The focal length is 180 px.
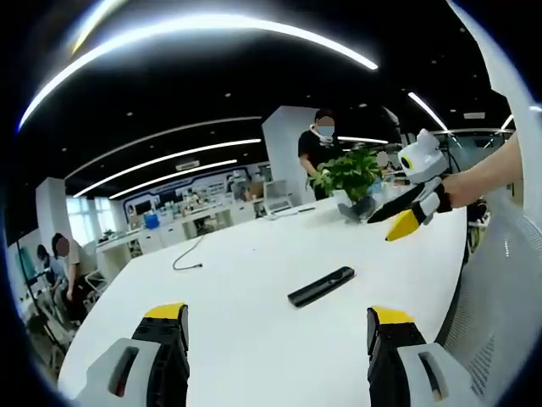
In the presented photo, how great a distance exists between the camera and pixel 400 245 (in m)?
0.413

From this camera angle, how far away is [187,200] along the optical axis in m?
4.912

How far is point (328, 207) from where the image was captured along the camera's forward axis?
1.110 m

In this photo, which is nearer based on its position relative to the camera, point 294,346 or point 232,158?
point 294,346

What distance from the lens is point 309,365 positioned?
0.171m

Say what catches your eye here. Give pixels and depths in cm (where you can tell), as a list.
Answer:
- white table [246, 315]: 30.2 cm
- dark cable [175, 267]
- potted green plant [349, 176]: 72.5 cm
- black remote control [321, 286]: 32.7 cm

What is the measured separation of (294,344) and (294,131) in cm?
351.6

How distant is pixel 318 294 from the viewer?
31.3 centimetres

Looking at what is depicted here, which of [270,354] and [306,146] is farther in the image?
[306,146]

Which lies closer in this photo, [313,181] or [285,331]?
[285,331]

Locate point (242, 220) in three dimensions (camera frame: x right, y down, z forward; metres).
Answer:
(-0.608, 0.005, 2.819)

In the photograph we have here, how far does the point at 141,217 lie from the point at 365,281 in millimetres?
5202

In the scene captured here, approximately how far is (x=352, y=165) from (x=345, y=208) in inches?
7.60

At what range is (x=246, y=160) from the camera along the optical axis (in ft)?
18.250

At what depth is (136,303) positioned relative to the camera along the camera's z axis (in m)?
0.354

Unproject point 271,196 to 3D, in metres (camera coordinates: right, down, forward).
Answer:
(-0.152, -0.390, 2.877)

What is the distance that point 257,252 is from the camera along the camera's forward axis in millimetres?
614

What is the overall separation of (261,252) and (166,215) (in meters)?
2.931
